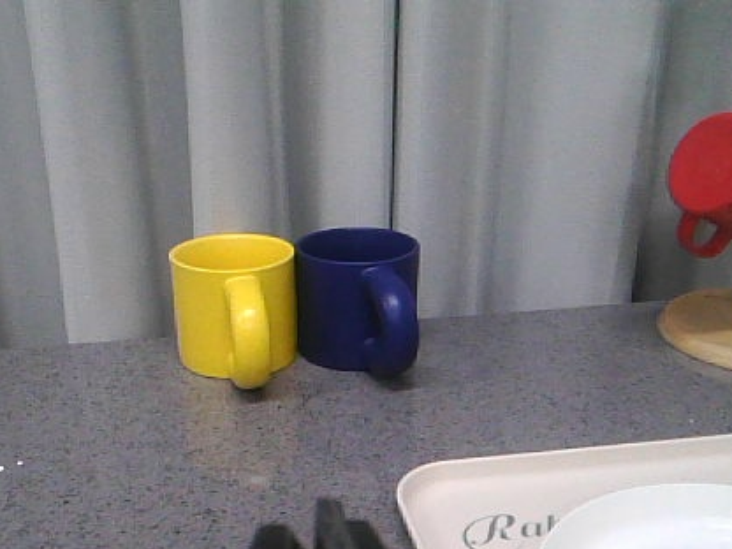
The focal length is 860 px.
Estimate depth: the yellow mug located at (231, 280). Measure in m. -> 0.566
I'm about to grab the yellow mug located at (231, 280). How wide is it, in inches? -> 3.3
